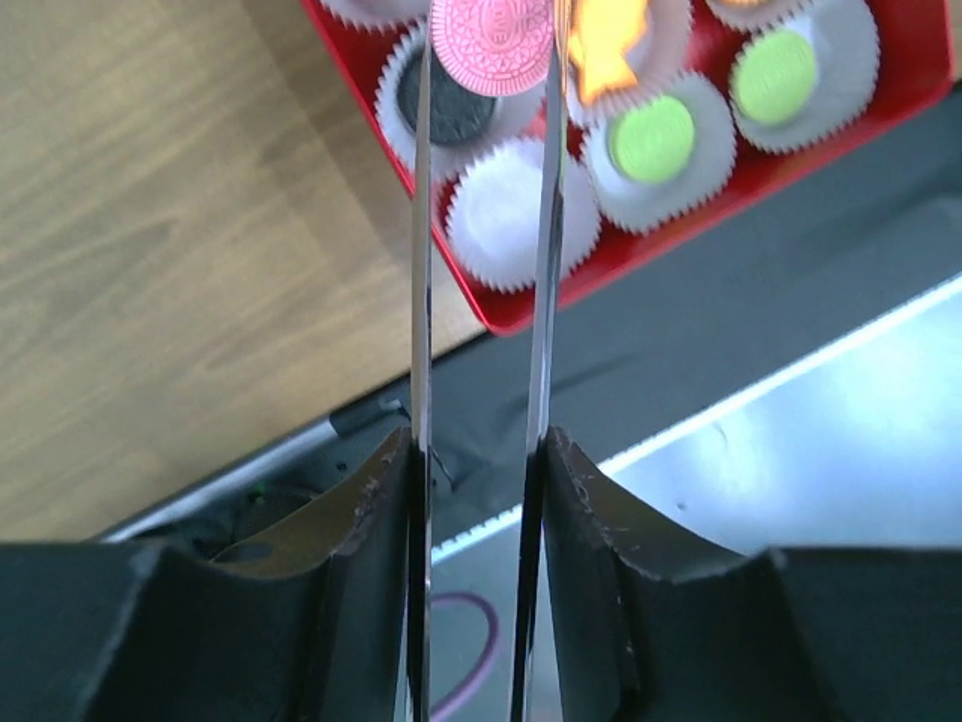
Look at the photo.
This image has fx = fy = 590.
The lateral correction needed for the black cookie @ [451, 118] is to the left.
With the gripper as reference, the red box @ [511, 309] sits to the right.
